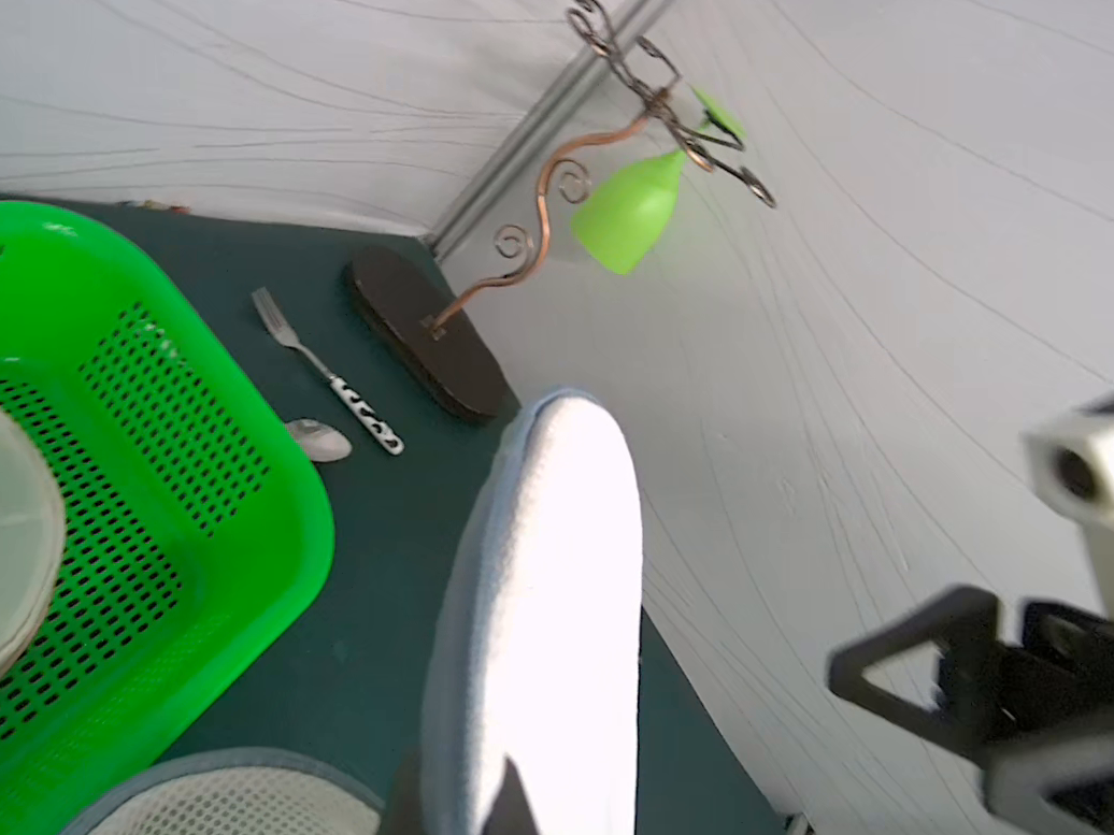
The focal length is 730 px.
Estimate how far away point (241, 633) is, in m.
0.352
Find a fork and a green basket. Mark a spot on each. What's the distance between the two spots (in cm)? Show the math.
Fork: at (268, 307), depth ~ 62.8 cm
Green basket: at (10, 298), depth ~ 41.4 cm
Gap across the image ~ 9.2 cm
Depth gap = 62.8 - 41.4 = 21.4 cm
Straight-line distance = sqrt(gap across the image**2 + depth gap**2) = sqrt(9.2**2 + 21.4**2) = 23.3 cm
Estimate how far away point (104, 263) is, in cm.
42.2
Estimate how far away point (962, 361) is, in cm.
63.5
